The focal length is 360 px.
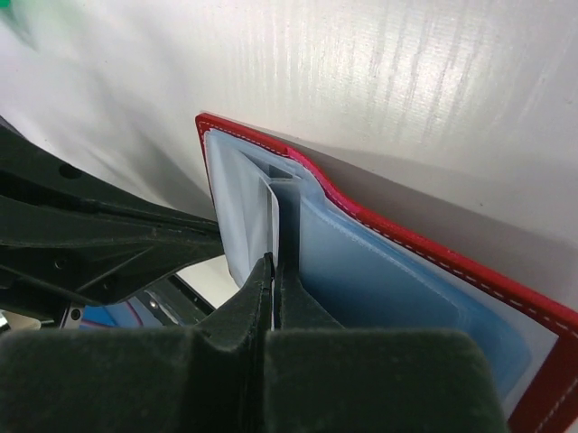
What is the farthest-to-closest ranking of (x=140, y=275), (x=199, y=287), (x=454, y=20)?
(x=199, y=287)
(x=140, y=275)
(x=454, y=20)

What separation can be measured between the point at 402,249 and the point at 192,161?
12.6 cm

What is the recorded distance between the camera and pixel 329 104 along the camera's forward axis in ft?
0.362

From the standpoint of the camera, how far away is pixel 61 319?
184 millimetres

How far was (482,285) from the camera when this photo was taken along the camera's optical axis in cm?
8.8

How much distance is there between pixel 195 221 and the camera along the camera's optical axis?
0.179 metres

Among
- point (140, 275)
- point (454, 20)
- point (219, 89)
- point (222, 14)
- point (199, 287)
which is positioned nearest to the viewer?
point (454, 20)

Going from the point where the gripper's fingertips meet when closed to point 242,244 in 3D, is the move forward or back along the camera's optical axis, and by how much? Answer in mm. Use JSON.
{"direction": "forward", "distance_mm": 21}

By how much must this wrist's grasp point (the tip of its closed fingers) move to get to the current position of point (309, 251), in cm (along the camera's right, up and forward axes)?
(1.2, 0.9, -3.0)

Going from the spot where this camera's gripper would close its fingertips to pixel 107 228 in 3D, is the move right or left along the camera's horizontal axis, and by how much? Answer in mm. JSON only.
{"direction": "left", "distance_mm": 76}

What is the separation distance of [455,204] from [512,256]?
2.0 cm

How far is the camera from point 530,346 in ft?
0.276

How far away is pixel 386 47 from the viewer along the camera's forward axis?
90 millimetres

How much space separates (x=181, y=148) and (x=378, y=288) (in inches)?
5.20

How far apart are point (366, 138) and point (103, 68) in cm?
17.5

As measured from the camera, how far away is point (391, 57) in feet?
0.295

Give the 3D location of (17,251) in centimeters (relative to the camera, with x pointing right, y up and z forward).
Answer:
(-12.1, -1.5, 15.5)

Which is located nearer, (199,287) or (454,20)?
(454,20)

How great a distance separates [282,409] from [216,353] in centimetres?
1.4

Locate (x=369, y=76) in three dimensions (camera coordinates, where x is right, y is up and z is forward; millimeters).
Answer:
(21, 39, 97)

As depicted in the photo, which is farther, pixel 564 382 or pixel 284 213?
pixel 284 213

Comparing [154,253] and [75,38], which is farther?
[75,38]

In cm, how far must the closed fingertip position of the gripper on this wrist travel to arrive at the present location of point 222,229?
3.9

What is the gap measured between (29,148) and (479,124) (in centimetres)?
17.7

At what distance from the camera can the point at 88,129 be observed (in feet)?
0.902

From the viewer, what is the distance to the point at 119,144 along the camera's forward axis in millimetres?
245

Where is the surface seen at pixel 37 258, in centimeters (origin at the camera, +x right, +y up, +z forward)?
(-11.7, -1.9, 16.2)
